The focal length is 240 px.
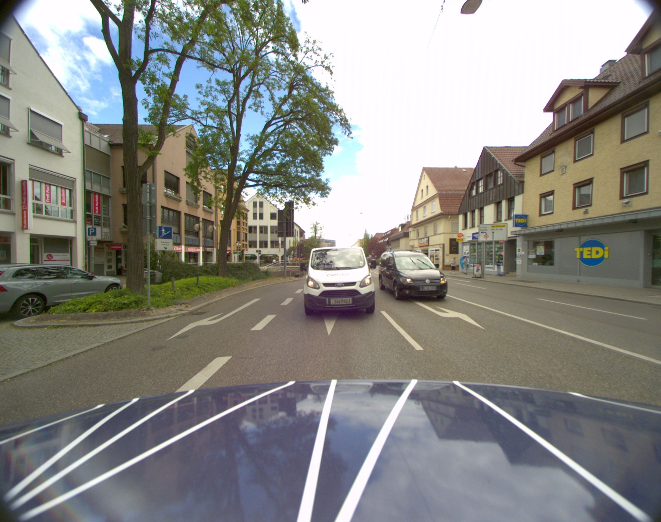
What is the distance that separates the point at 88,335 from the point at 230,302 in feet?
14.1

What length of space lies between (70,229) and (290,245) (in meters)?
40.4

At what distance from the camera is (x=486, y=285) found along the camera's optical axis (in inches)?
554

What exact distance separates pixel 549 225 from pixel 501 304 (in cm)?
1146

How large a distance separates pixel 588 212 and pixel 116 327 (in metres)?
21.0

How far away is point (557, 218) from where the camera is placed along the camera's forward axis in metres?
14.5

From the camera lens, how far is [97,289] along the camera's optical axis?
9.64 m

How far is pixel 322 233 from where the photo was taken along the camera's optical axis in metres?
79.0

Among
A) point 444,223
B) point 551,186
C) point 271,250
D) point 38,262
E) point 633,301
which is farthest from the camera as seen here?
point 271,250

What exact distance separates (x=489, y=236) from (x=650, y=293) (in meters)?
8.24

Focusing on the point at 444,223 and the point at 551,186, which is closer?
the point at 551,186

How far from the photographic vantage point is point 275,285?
609 inches

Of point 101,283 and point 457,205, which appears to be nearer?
point 101,283

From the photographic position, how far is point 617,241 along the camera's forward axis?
37.2 feet

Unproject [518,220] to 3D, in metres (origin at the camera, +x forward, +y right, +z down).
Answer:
(16.59, 13.28, -2.88)

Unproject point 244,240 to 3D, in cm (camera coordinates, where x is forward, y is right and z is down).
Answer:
(3884, -1405, -326)

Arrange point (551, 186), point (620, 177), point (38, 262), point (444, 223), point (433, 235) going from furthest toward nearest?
1. point (433, 235)
2. point (444, 223)
3. point (38, 262)
4. point (551, 186)
5. point (620, 177)

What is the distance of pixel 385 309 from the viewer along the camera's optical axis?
24.8 ft

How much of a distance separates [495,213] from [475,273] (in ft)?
21.0

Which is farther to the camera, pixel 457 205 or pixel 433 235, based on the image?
pixel 433 235

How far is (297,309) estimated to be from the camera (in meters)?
8.20

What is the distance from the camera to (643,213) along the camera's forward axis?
971 centimetres

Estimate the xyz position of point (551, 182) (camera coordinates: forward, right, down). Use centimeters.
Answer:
(1502, 1416, -500)
